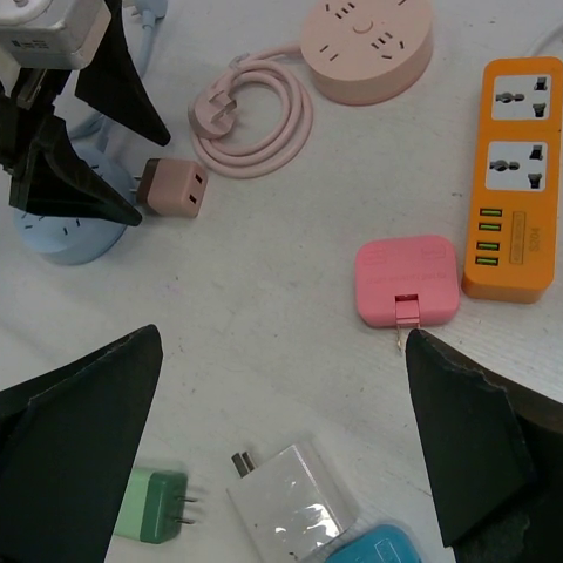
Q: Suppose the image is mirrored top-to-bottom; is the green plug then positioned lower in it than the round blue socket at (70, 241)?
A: no
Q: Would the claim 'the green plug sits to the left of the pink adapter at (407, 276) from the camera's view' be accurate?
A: yes
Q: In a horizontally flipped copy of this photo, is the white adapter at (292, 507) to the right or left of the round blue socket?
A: left
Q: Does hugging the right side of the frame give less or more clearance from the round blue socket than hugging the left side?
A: more
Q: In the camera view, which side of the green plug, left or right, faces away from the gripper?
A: left
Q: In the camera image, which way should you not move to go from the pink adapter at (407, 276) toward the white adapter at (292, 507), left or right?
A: right
